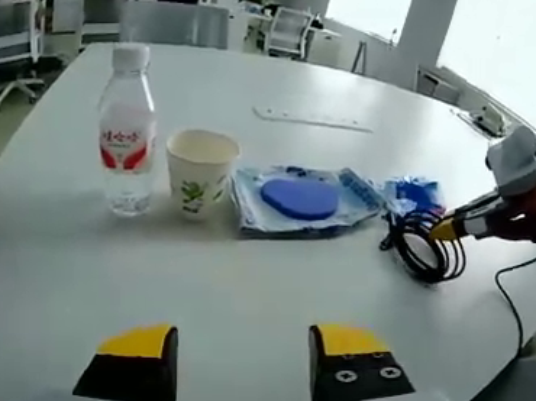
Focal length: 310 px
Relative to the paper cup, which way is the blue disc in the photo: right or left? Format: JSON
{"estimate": "right"}
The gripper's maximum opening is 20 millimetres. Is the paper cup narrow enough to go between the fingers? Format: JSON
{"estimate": false}
